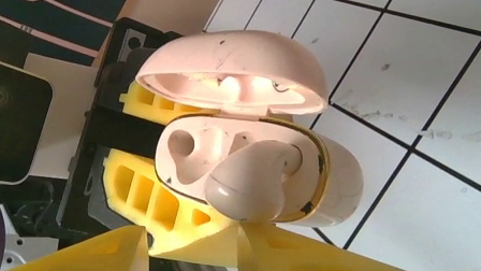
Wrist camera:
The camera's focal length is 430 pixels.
the earbud near (252, 181) camera range	8.7 cm
the earbud near (252, 181) - width	1.4 cm
